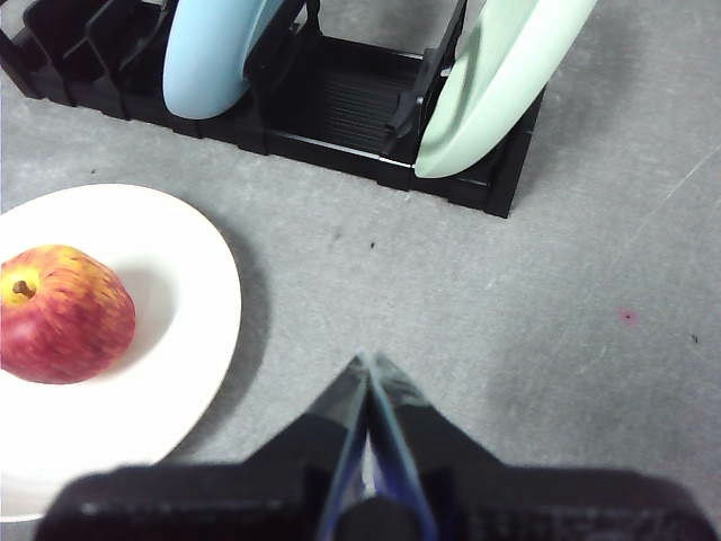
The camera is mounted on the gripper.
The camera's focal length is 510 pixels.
### Tell me how far into the scene the yellow plate @ (x=170, y=373) sits, measured from the camera. Tell me briefly.
Depth: 29.1 centimetres.

### Compute the depth of the point at (x=593, y=124) in camera coordinates. Tell me briefly.
It's roughly 37.1 centimetres from the lens.

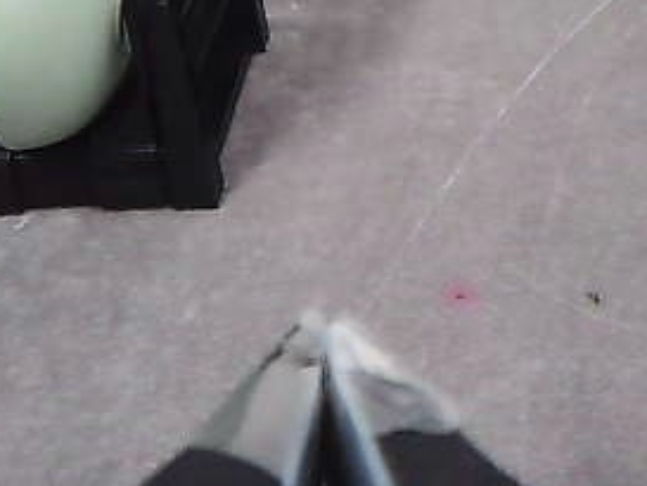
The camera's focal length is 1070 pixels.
### Tell me how far into the scene the point at (x=596, y=375) sits, measured from the camera. Tell me briefly.
Depth: 28.1 centimetres.

### Compute the depth of the point at (x=643, y=347) in camera coordinates. Tell me briefly.
It's roughly 28.5 centimetres from the lens.

